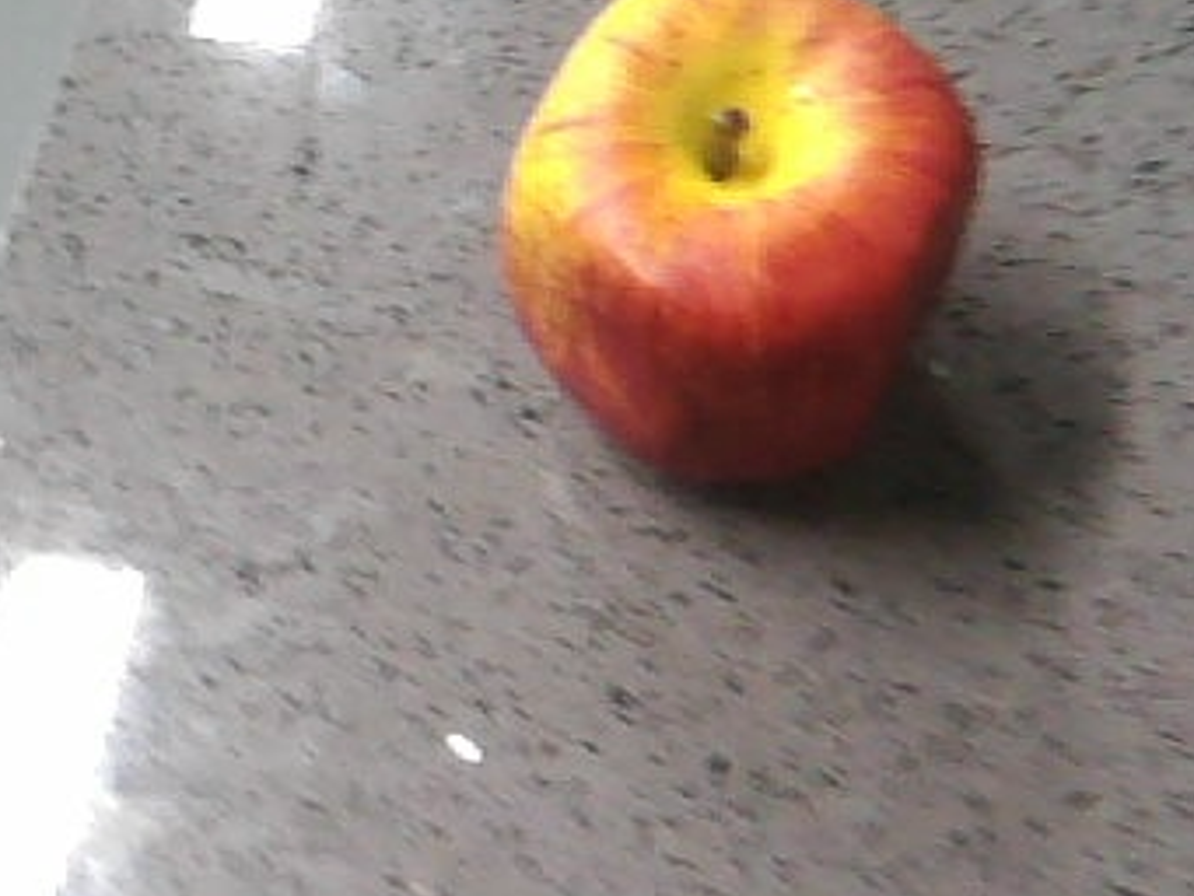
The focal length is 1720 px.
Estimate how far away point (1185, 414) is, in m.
0.282
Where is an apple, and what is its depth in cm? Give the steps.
Location: (744, 187)
Edges: (530, 120), (922, 315)
Size in pixels = √((922 − 530)² + (315 − 120)²) = 438 px
Physical size ≈ 6.2 cm
Depth = focal length × physical size / size in pixels = 1720 × 6.2 / 438 = 24.3 cm
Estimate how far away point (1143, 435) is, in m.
0.281
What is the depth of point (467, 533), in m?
0.278
